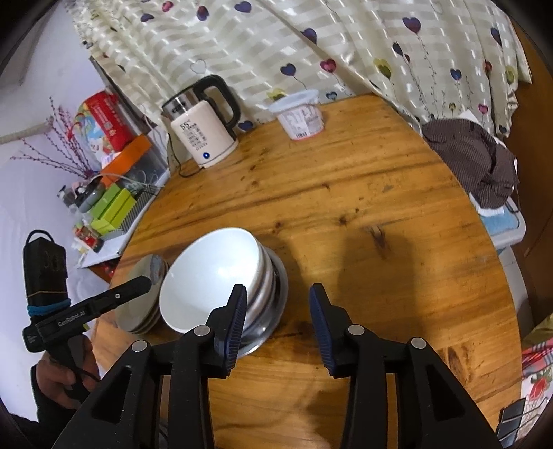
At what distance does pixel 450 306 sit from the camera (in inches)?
5.18

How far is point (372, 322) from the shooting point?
0.529 feet

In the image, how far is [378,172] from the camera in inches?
10.68

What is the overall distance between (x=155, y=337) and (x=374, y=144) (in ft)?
1.562

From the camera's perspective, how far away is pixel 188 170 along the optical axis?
663 mm

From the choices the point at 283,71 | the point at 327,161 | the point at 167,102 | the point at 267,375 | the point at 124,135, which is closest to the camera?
the point at 267,375

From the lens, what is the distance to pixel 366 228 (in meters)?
0.225

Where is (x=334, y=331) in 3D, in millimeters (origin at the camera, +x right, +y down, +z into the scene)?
(24, 40, 80)

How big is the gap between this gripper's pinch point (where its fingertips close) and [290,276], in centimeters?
10.4

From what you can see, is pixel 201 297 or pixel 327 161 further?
pixel 327 161

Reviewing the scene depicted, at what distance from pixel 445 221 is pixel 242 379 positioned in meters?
0.272

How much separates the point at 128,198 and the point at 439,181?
887 mm

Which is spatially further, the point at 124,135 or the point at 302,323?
the point at 124,135

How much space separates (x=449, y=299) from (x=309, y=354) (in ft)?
0.452

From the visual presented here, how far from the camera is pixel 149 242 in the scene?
1.496ft

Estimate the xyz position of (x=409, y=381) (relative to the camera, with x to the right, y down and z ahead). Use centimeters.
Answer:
(4.7, 5.2, 5.0)

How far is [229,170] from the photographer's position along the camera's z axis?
49.1cm

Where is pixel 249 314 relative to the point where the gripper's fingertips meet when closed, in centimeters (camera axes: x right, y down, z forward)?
(-2.2, 2.4, 2.4)

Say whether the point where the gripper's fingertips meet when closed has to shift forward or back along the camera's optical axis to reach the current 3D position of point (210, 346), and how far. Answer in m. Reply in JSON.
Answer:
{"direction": "back", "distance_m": 0.058}

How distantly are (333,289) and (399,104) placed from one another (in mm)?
572

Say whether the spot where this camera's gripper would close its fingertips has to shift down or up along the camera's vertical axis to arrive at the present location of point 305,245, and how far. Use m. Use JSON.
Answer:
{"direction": "up", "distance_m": 0.024}

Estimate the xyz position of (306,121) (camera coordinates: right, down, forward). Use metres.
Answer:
(0.062, -0.235, 0.392)

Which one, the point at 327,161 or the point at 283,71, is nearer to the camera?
the point at 327,161

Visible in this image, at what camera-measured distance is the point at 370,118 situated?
0.382 m

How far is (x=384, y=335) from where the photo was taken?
14.9 centimetres

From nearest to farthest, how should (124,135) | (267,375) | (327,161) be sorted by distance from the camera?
1. (267,375)
2. (327,161)
3. (124,135)

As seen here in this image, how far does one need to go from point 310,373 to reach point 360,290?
0.090 metres
